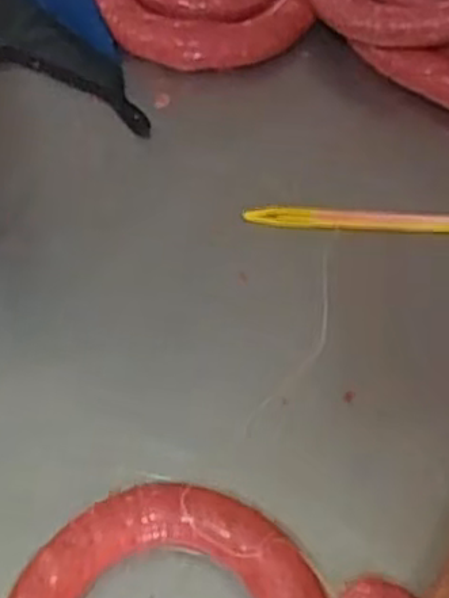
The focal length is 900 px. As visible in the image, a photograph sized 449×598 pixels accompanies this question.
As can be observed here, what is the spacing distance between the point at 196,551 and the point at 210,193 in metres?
0.298

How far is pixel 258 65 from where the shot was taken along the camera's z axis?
77.3 centimetres

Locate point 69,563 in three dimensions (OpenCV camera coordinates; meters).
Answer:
(-0.091, 0.154, 0.538)

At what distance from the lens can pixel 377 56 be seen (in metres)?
0.770

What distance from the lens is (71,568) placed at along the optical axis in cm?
53.7

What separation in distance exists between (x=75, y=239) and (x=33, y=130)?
104 mm

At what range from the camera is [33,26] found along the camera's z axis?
2.550 feet

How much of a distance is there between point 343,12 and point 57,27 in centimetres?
24.9

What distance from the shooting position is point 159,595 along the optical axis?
0.557 m

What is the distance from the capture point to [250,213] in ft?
2.301

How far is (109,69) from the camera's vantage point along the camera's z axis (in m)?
0.760

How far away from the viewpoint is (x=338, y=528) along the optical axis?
605 mm

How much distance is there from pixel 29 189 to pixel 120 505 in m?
0.267

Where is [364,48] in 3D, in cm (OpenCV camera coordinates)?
(12.2, -21.9, 77.4)

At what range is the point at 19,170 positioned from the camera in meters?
0.700

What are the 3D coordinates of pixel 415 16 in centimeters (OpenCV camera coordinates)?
(16.1, -23.8, 74.8)
